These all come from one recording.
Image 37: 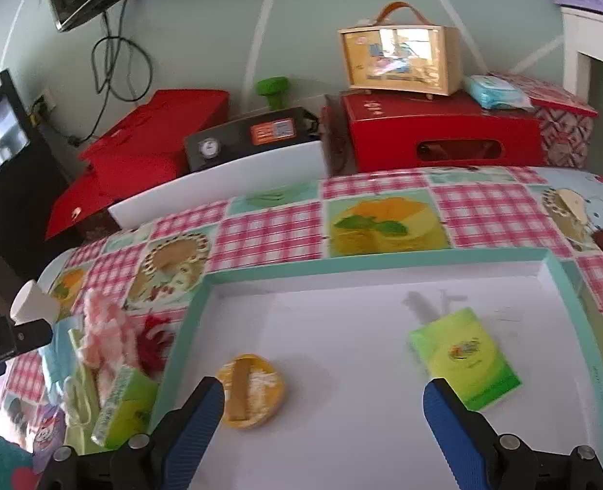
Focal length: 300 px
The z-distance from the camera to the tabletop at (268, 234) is 12.4 in.
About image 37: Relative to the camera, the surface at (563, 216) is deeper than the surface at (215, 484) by 3.7 in.
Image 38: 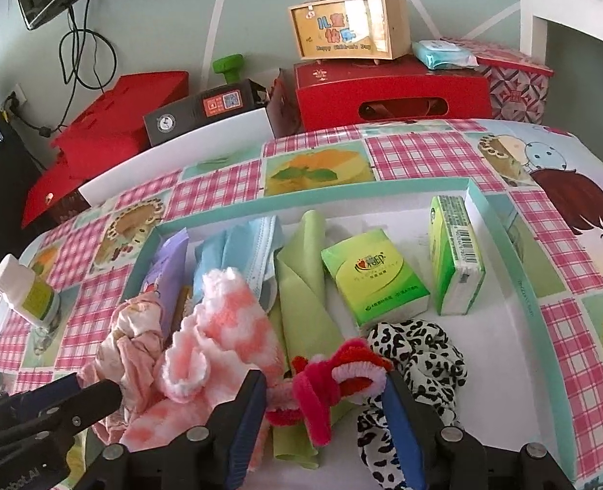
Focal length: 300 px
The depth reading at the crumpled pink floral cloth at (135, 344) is 6.0 in.
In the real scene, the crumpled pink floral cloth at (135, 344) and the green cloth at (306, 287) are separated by 4.5 in, point to point.
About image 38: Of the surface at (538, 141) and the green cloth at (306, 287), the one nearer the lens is the green cloth at (306, 287).
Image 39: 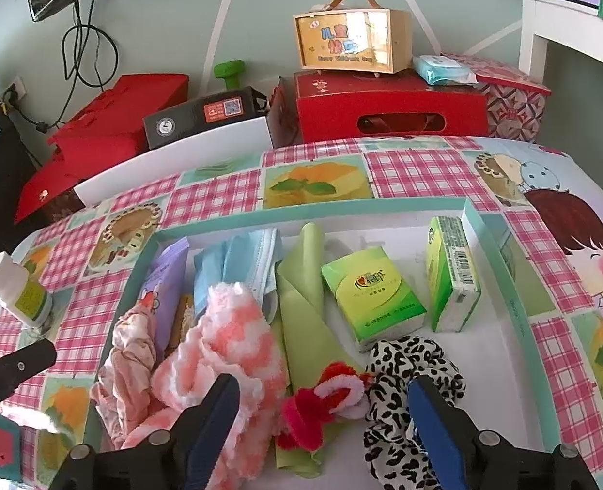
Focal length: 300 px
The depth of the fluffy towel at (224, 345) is 5.2 in.
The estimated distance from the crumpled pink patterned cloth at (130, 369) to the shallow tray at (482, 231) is 10.3 in.
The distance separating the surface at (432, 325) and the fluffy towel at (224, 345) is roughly 5.1 in.
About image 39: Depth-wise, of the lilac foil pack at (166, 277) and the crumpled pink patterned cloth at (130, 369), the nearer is the crumpled pink patterned cloth.
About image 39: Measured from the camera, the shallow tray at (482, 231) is 7.9 in away.
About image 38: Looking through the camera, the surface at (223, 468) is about 2.3 in away.
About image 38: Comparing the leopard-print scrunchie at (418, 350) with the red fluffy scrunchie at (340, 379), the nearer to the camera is the red fluffy scrunchie.
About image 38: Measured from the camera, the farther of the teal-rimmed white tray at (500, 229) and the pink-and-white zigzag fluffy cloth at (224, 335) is the teal-rimmed white tray.
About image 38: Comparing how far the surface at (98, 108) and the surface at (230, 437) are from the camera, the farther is the surface at (98, 108).
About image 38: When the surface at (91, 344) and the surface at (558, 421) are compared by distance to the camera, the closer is the surface at (558, 421).
